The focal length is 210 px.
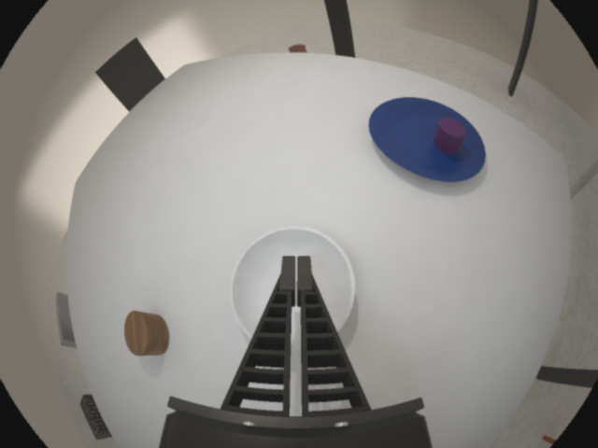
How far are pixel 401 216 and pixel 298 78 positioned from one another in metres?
0.358

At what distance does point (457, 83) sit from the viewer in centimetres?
136.4

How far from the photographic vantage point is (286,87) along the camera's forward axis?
1.180ft

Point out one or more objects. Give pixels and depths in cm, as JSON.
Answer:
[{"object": "plate", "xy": [415, 139], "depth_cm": 22.7}, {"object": "bowl", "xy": [266, 270], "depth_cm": 20.2}, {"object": "cylinder", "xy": [146, 333], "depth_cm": 16.9}]

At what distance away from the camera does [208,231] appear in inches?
9.80

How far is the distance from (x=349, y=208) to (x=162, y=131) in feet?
1.765

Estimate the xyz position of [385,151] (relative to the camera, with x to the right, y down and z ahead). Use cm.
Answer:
(9.9, -8.3, 21.7)

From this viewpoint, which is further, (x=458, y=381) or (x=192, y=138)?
(x=192, y=138)

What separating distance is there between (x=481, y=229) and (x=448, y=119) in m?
0.138

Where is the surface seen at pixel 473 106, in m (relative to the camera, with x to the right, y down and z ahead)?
(0.305, -0.205, 0.234)

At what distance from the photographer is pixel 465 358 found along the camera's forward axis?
120 millimetres

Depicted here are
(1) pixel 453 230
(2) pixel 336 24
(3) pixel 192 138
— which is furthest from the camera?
(2) pixel 336 24

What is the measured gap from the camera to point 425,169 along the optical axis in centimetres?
19.7

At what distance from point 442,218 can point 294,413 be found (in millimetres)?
242

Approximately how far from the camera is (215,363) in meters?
0.176

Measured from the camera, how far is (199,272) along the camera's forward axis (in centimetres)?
22.7

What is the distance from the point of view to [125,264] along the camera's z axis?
272 mm

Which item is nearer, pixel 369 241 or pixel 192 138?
pixel 369 241
